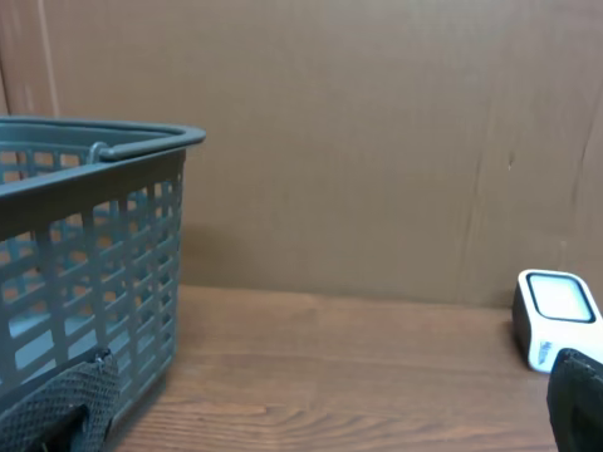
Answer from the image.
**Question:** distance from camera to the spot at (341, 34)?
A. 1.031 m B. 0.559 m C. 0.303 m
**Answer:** B. 0.559 m

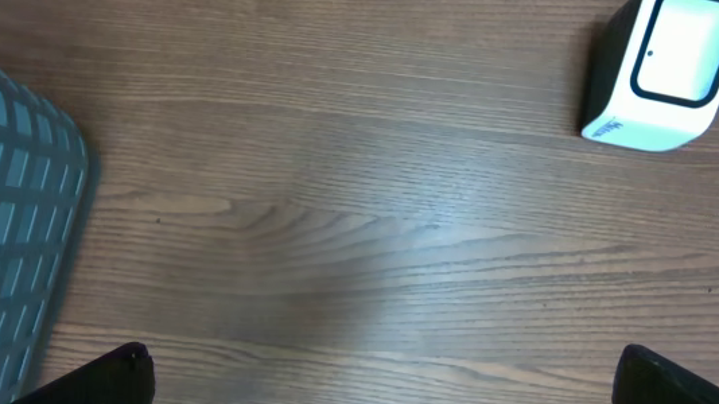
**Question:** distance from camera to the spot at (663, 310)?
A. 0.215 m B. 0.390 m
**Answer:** B. 0.390 m

